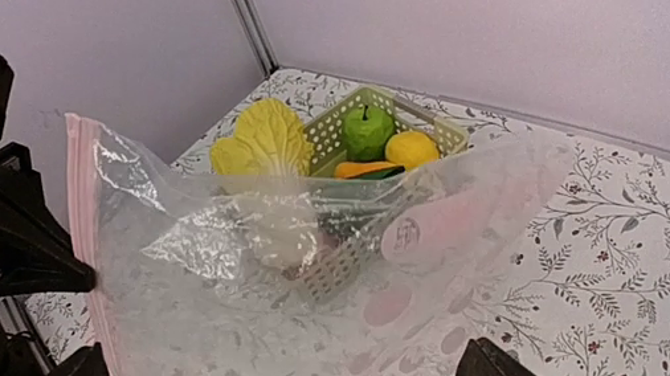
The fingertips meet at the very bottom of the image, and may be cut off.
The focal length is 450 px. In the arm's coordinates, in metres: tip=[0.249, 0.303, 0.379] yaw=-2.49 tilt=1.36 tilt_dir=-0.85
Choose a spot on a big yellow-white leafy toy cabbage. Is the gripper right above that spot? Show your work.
Big yellow-white leafy toy cabbage: pixel (268, 146)
Where the gripper would land: below the picture
Gap right in the picture ≈ -0.083 m
Gap up in the picture ≈ 0.365 m
Picture right, in the arm's axes = (cos(yaw), sin(yaw)) = (cos(-2.49), sin(-2.49)) = (-0.795, -0.606)
Picture up, in the arm's axes = (-sin(yaw), cos(yaw)) = (0.606, -0.795)
Move = gap right · picture right + gap up · picture up = -0.083 · (-0.795, -0.606) + 0.365 · (0.606, -0.795) = (0.287, -0.240) m
New position = tip + move = (0.249, 0.303) + (0.287, -0.240) = (0.536, 0.063) m
Distance to move = √(0.287² + (-0.240)²) = 0.374 m
Lined up (within 0.02 m)? 0.374 ≥ 0.02, so no
